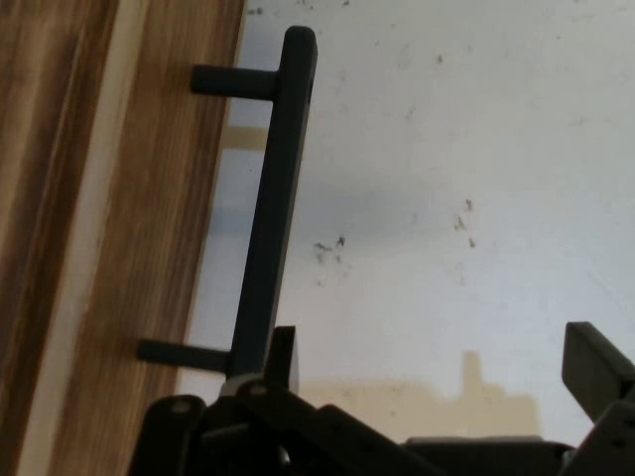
i need the depth for the handle @ (273, 197)
[centimetres] Answer in JSON. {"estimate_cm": 26.3}
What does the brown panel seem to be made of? Wood or wood-look laminate
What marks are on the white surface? Small dark specks and scuffs
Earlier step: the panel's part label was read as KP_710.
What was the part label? The part label was KP_710.
Which has the lower depth value, point (166, 393) or point (121, 209)? Answer in JSON. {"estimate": "point (121, 209)"}
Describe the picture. A black bar handle sticks out from a brown wood-grain panel above a scuffed white surface, with dark gripper parts along the bottom and right edges.
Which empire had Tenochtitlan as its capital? Tenochtitlan was the capital of the Aztec Empire.
